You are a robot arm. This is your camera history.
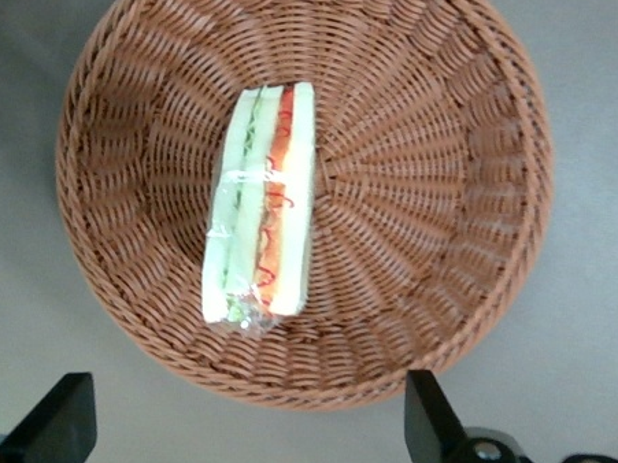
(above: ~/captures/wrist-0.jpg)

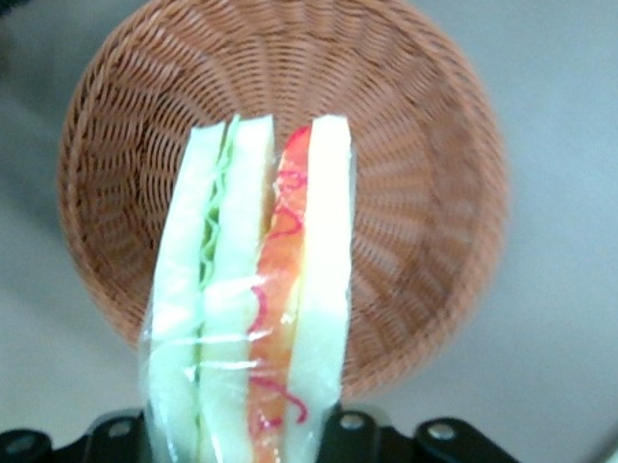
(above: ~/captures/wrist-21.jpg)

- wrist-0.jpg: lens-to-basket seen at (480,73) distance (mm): 305
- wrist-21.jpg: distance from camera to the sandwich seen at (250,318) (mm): 125
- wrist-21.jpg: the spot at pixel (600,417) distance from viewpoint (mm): 423
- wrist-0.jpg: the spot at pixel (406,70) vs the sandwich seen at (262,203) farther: spot at pixel (406,70)
